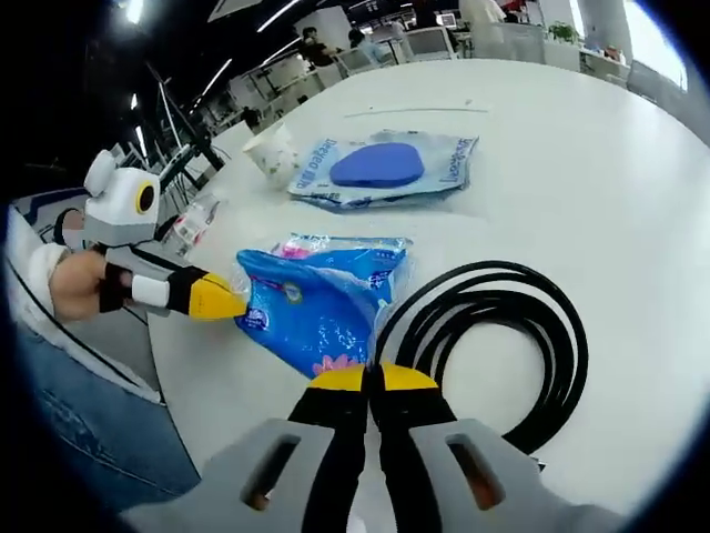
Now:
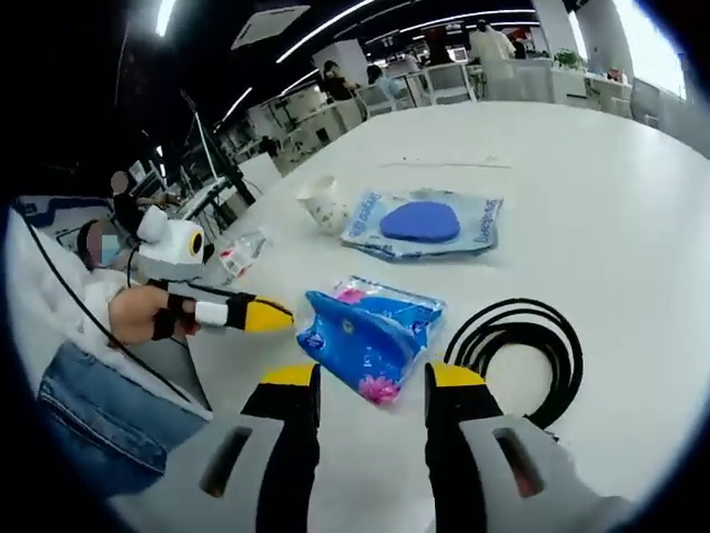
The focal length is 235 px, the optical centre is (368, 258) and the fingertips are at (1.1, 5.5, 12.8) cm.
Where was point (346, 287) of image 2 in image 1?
[287, 245]
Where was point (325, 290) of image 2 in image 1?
[262, 247]
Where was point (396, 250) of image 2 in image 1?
[344, 197]
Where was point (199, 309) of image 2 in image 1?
[135, 284]
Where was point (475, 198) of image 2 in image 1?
[445, 137]
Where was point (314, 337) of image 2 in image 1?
[252, 314]
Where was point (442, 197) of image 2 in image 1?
[405, 137]
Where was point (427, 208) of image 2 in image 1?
[387, 149]
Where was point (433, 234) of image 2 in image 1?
[390, 178]
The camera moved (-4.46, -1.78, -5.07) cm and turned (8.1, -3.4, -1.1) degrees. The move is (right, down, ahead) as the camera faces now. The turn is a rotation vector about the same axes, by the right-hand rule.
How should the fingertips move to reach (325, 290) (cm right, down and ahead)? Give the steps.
Same point in image 1: (262, 247)
Lens distortion: too large to triangulate
Depth by eye ≈ 29.4 cm
Right of the camera ≈ -5.5 cm
Down from the camera ≈ 4.1 cm
From the fingertips = (right, down, depth) - fingertips = (-5.5, 4.1, 29.4) - (1.1, 5.5, 12.8) = (-6.6, -1.4, 16.6) cm
If I closed now, would that point be between the fingertips? no
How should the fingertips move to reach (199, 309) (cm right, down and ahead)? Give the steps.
Same point in image 1: (135, 284)
Lens distortion: too large to triangulate
Depth by eye ≈ 17.6 cm
Right of the camera ≈ -16.1 cm
Down from the camera ≈ 4.8 cm
From the fingertips = (right, down, depth) - fingertips = (-16.1, 4.8, 17.6) - (1.1, 5.5, 12.8) = (-17.2, -0.7, 4.8) cm
If I closed now, would that point be between the fingertips? no
